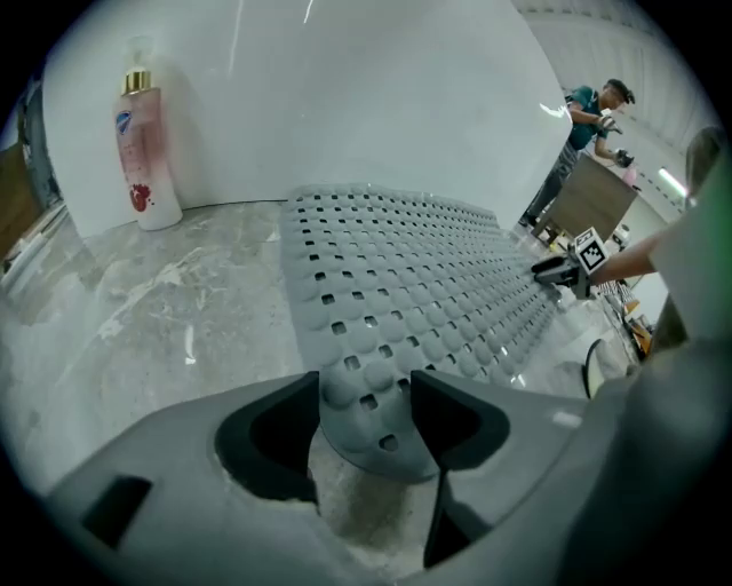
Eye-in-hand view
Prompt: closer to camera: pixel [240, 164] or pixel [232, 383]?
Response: Measured from the camera, the closer of pixel [240, 164] and pixel [232, 383] is pixel [232, 383].

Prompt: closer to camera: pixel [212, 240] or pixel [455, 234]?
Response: Measured from the camera, the closer of pixel [212, 240] and pixel [455, 234] is pixel [212, 240].

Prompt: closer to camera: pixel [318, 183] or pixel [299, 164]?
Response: Measured from the camera, the closer of pixel [318, 183] and pixel [299, 164] is pixel [299, 164].

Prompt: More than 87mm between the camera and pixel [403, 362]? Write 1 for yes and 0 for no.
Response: 1

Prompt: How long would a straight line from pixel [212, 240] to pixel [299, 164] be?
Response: Pixel [212, 240] and pixel [299, 164] sit about 162mm from each other.

